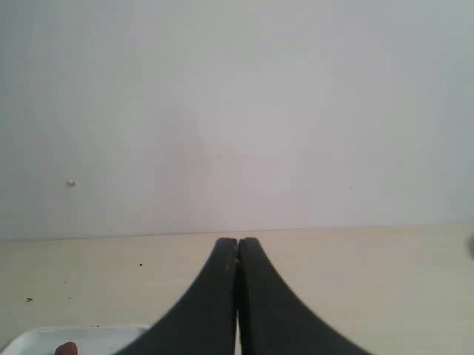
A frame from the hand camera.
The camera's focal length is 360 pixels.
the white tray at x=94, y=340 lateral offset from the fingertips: Left 6.9 inches
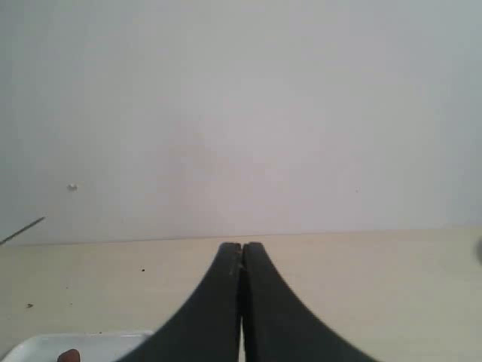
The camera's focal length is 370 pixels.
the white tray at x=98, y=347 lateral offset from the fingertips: Left 6.8 inches
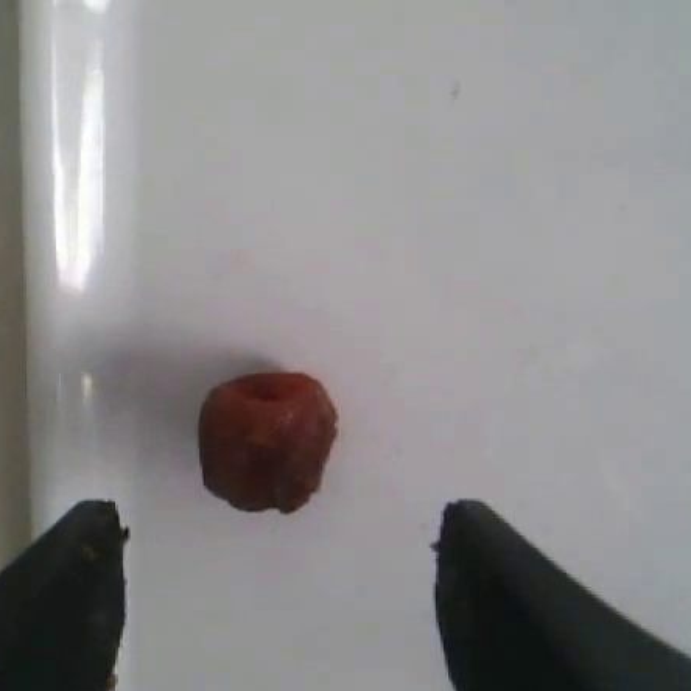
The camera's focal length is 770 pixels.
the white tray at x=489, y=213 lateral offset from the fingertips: Right 1.4 inches
